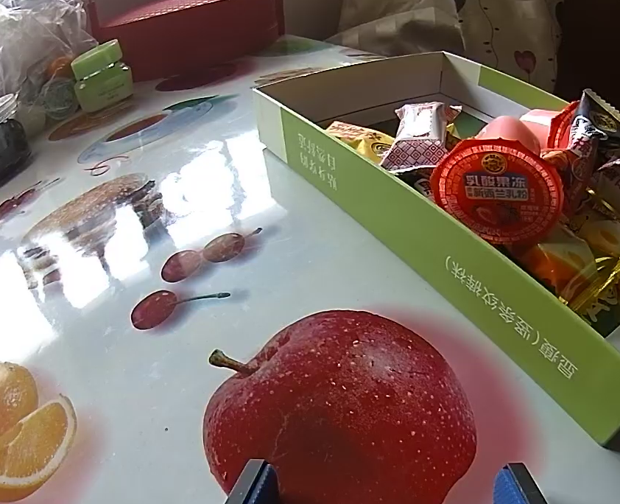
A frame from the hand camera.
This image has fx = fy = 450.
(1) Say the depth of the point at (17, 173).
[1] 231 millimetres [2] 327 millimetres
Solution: [2]
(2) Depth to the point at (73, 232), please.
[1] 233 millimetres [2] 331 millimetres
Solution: [1]
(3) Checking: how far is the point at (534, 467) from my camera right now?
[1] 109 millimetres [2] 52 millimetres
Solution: [1]
